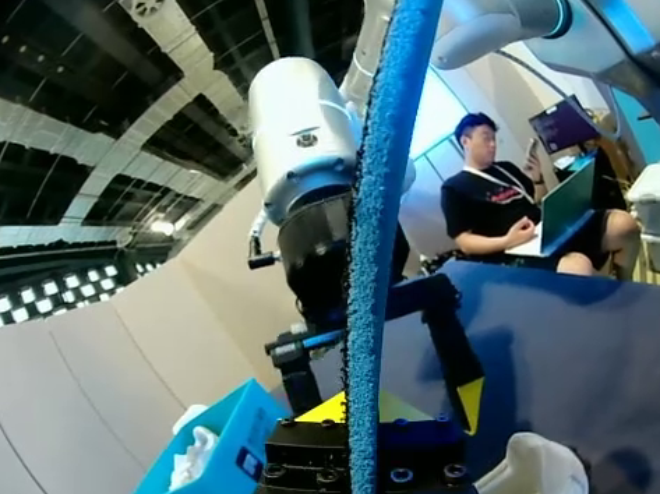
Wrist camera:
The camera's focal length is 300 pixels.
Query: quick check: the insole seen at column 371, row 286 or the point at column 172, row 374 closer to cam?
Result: the insole seen at column 371, row 286
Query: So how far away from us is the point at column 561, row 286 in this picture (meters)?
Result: roughly 0.382m
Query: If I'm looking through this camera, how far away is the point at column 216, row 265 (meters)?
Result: roughly 2.501m
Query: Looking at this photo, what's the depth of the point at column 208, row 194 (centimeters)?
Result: roughly 766.9cm
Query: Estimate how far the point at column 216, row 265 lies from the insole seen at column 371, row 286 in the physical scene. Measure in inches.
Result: roughly 104.5in
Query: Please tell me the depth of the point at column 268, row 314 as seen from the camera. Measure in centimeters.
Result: roughly 247.1cm
